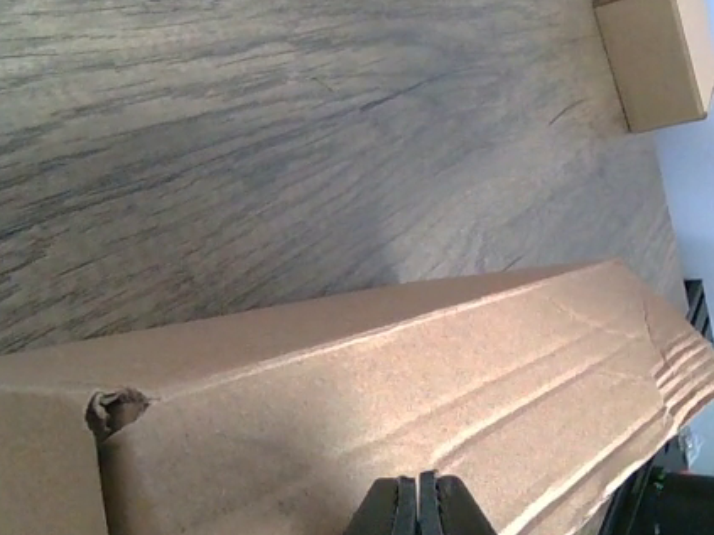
Q1. From where the camera stands, is the spot at (100, 486) or the spot at (368, 237) closer?
Options: the spot at (100, 486) | the spot at (368, 237)
A1. the spot at (100, 486)

Q2. what is distance of the spot at (480, 345) to the camera
Options: 60.4 cm | 6.3 cm | 28.4 cm | 13.4 cm
A2. 13.4 cm

Q3. What's the depth to the spot at (701, 48)?
Options: 31.9 cm | 51.7 cm
A3. 51.7 cm

